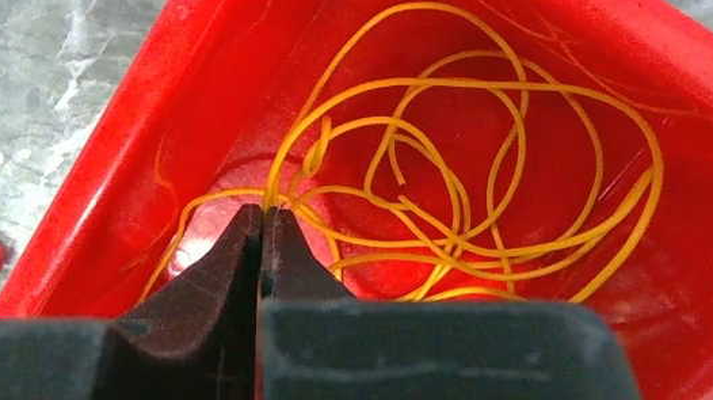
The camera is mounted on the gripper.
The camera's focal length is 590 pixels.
**Question:** What left-right shift would put the TCP in line with the red bin seen at column 113, row 164?
**Answer:** left 2.8 cm

